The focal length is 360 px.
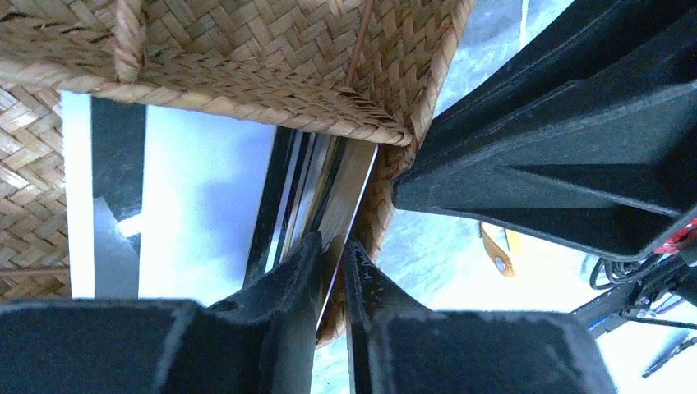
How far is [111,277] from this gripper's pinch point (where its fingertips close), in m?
0.096

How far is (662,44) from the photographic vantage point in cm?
7.8

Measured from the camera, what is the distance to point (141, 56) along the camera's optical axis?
8.3 cm

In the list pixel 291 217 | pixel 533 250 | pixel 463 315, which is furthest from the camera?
pixel 533 250

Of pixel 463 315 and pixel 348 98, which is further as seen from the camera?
pixel 348 98

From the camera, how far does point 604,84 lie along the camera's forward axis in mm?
85

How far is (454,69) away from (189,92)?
14.2 cm

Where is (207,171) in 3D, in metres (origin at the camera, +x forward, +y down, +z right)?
(0.146, -0.011, -0.058)

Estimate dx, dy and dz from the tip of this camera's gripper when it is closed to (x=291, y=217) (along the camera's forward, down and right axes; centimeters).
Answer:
(2.3, -0.9, -2.1)

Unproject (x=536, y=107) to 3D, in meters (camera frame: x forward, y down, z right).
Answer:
(0.096, -0.025, 0.052)

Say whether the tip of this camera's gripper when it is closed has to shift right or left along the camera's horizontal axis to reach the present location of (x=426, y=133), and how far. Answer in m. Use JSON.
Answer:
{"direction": "right", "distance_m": 0.034}

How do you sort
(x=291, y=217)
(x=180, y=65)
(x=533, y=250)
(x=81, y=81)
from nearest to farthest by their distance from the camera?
1. (x=81, y=81)
2. (x=180, y=65)
3. (x=291, y=217)
4. (x=533, y=250)

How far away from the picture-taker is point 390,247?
0.780 feet

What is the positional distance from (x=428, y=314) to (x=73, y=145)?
0.454 feet

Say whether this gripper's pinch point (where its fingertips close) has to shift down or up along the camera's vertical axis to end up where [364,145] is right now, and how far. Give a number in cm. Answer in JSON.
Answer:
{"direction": "up", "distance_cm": 3.7}

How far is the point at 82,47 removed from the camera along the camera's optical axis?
0.310 ft

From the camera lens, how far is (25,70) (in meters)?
0.072

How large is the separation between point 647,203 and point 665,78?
0.039 meters

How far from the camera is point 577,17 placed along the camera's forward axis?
0.101 meters

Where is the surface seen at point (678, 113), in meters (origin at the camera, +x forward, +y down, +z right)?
(0.087, -0.021, 0.082)

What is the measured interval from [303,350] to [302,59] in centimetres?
11.5

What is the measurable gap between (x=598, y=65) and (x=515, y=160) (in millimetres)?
37

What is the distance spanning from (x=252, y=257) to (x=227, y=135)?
0.211ft

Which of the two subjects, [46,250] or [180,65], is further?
[46,250]

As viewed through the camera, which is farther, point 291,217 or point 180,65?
point 291,217

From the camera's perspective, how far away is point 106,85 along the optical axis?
0.079 meters

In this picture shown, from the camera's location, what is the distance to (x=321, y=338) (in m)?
0.160
